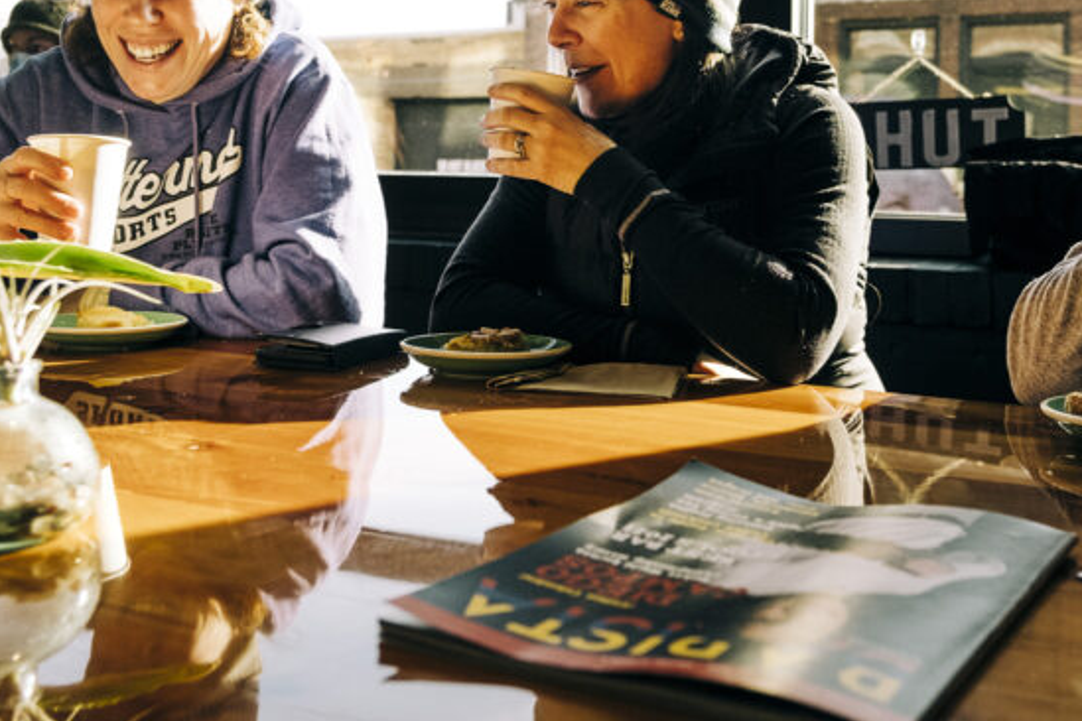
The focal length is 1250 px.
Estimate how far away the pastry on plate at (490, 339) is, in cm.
139.3
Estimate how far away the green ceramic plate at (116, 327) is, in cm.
147.9
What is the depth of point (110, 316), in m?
1.54
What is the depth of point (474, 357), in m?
1.33
